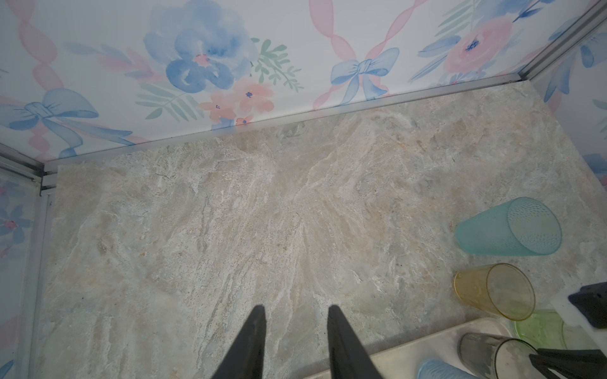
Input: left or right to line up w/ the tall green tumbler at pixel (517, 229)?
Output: right
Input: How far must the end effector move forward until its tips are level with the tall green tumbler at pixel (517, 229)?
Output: about 18.8 cm
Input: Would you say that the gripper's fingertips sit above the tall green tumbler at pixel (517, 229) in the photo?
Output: no
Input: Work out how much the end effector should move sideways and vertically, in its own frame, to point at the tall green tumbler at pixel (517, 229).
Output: 31.5 cm right, then 9.5 cm down
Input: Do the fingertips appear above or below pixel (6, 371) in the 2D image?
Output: above
